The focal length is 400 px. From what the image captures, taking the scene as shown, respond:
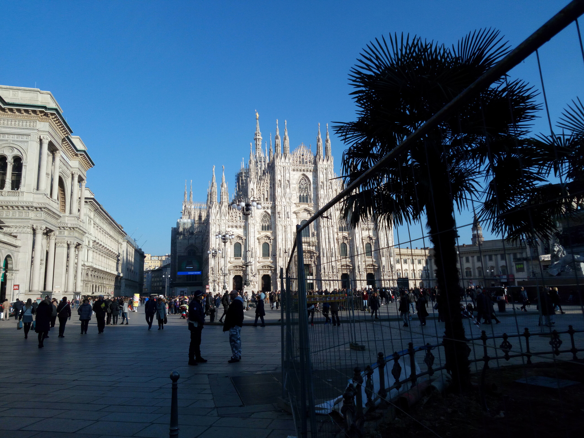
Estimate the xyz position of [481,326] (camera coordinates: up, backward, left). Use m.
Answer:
(-0.41, -1.50, -0.71)

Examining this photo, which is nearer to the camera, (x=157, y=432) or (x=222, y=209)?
(x=157, y=432)

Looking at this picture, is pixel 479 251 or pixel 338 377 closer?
pixel 479 251

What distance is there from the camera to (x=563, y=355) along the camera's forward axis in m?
1.11

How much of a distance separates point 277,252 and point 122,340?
110 feet

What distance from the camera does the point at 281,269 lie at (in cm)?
499

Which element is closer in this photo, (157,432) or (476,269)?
(476,269)

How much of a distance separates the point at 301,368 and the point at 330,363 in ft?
1.39

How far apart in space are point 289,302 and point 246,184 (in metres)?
44.1

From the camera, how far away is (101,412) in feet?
14.7

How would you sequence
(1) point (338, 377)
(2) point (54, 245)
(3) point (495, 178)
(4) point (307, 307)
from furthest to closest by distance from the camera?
(2) point (54, 245) → (4) point (307, 307) → (1) point (338, 377) → (3) point (495, 178)

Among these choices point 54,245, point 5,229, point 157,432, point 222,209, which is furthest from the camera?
point 222,209

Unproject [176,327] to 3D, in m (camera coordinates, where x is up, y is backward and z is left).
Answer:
(-4.60, -16.80, 4.89)

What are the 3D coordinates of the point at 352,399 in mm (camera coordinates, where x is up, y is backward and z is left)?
(-1046, -2301, -351)

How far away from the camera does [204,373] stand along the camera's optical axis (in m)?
6.74

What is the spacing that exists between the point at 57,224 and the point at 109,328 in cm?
1706

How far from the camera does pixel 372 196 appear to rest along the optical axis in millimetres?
2174

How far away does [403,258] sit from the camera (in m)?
1.91

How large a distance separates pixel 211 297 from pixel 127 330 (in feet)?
20.7

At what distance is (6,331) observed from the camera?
49.7 ft

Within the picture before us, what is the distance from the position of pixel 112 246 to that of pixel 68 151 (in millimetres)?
31081

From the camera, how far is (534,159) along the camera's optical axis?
1368 millimetres

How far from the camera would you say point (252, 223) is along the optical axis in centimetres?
4525
